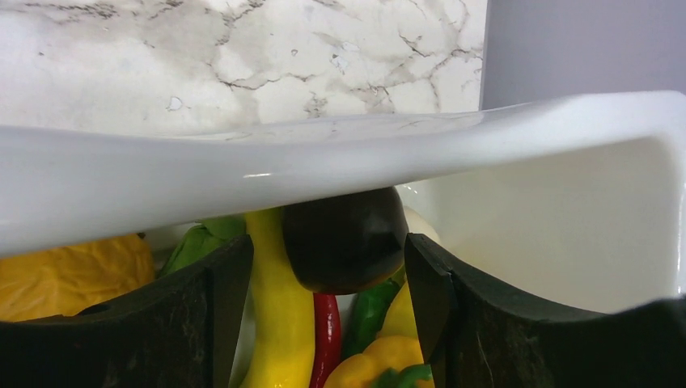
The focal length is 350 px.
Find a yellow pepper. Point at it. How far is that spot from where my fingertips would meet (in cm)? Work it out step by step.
Where the fingertips would meet: at (329, 239), depth ≈ 14.9 cm
Yellow pepper: at (279, 369), depth ≈ 17.8 cm
Forward = object depth - fingertip depth = 17.8 - 14.9 = 2.9 cm
Right of the fingertips ≈ -2.7 cm
Down from the fingertips ≈ 7.0 cm
Total distance = sqrt(forward^2 + right^2 + down^2) = sqrt(2.9^2 + (-2.7)^2 + 7.0^2) = 8.0 cm
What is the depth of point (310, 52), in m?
0.206
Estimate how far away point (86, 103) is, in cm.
15.8
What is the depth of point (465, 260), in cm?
23.1
